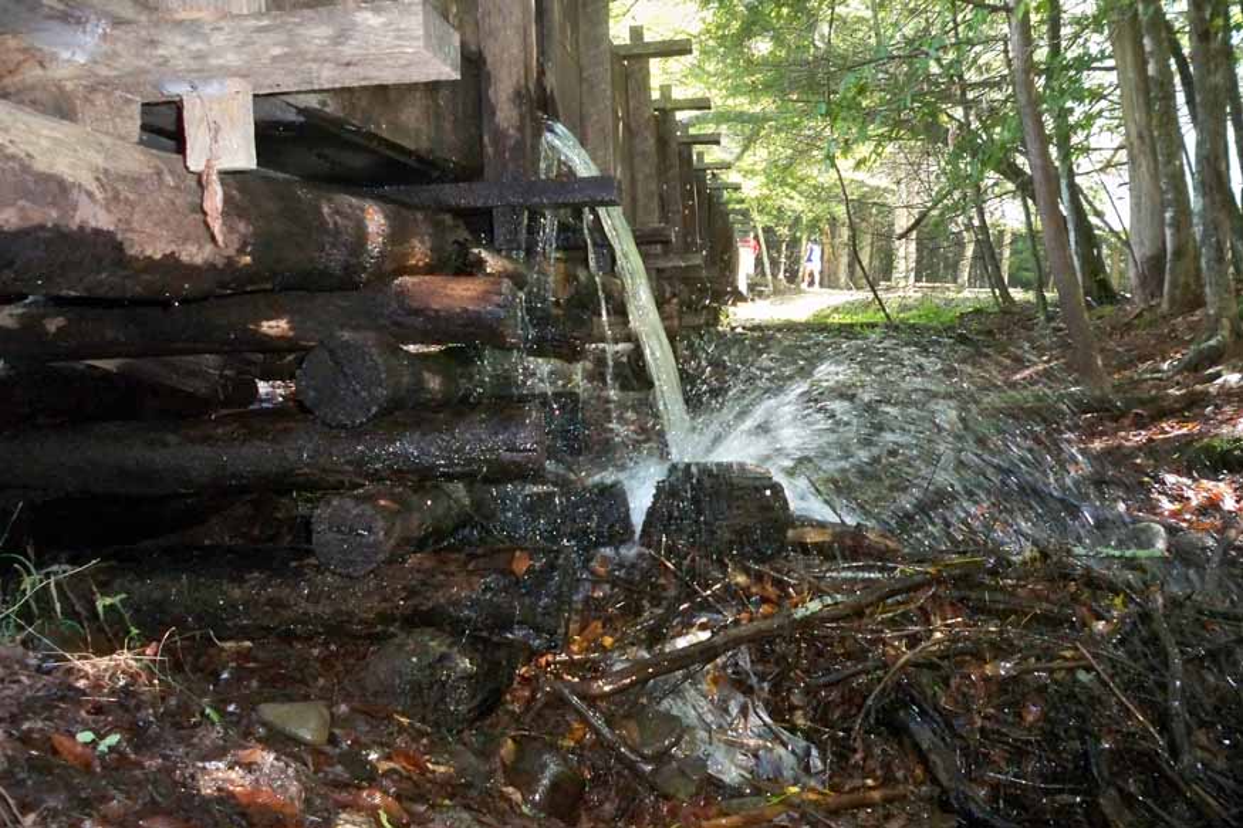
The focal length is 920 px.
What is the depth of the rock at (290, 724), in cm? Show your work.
Opposite edges: (257, 716), (331, 716)
True size ≈ 25.0 cm
Size in pixels = 331 − 257 = 74 px
Distance = focal length × true size / size in pixels = 920 × 25.0 / 74 = 310.8 cm
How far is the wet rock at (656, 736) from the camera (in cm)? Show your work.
Opposite edges: (619, 732), (685, 732)
True size ≈ 26.4 cm
Size in pixels = 685 − 619 = 66 px
Distance = focal length × true size / size in pixels = 920 × 26.4 / 66 = 368.0 cm
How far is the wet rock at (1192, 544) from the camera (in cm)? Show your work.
Opposite edges: (1169, 540), (1216, 545)
True size ≈ 28.5 cm
Size in pixels = √((1216 − 1169)² + (545 − 540)²) = 47 px
Distance = focal length × true size / size in pixels = 920 × 28.5 / 47 = 557.9 cm
